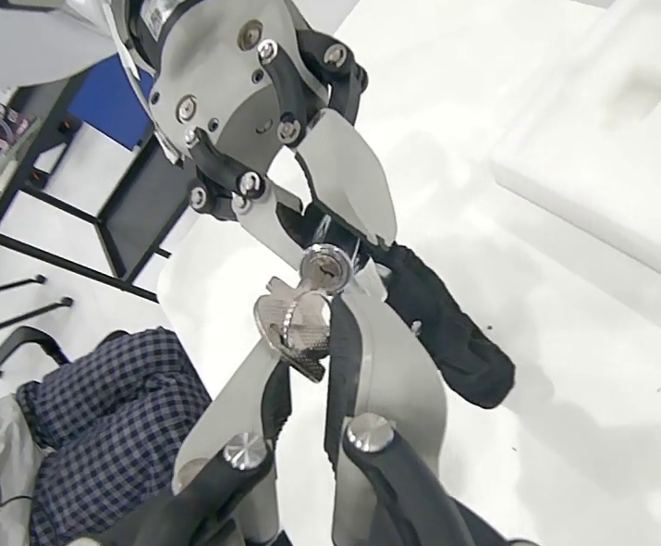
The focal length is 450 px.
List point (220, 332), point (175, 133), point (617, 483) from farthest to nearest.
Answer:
point (220, 332), point (617, 483), point (175, 133)

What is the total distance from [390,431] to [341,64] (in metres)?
0.142

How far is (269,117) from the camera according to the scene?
192 millimetres

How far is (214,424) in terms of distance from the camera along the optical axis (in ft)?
0.300

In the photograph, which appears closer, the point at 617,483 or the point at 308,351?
the point at 308,351

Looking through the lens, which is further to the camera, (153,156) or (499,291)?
(153,156)

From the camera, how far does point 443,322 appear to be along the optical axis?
0.189 metres

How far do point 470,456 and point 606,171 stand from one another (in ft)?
0.857

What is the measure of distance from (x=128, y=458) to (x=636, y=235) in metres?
0.775

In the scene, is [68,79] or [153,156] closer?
[68,79]

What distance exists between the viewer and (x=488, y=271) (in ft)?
1.389

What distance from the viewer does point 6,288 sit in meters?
2.329

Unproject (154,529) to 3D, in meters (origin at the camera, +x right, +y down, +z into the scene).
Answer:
(-0.029, 0.042, 0.066)

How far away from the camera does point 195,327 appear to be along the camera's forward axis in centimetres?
62.7

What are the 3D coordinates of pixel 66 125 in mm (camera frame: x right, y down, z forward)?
(-1636, -902, 2756)

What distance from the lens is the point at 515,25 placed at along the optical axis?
0.505 meters

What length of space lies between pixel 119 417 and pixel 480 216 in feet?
2.253

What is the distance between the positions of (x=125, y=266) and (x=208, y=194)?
1.153 metres

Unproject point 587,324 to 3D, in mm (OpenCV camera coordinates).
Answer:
(209, 42, 359)

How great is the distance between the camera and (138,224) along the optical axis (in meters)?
1.256

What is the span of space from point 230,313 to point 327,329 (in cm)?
50.7

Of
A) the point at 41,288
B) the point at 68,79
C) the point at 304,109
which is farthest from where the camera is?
the point at 41,288

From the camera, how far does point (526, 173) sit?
1.299ft
